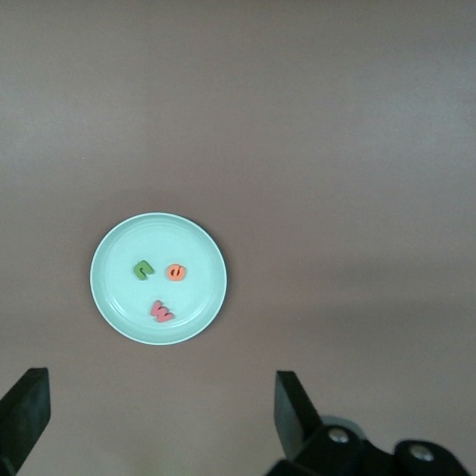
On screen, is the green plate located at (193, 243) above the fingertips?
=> Yes.
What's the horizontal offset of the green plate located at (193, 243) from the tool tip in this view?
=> The left-right offset of the green plate located at (193, 243) with respect to the end effector is 1.9 cm to the right.
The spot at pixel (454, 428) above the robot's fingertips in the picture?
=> No.
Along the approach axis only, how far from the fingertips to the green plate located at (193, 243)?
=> The fingertips would come level with the green plate located at (193, 243) after a forward move of 40.6 cm.
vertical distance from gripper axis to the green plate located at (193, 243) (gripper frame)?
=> In the wrist camera image, the vertical offset of the green plate located at (193, 243) from the gripper's pointing line is 0.7 cm up.
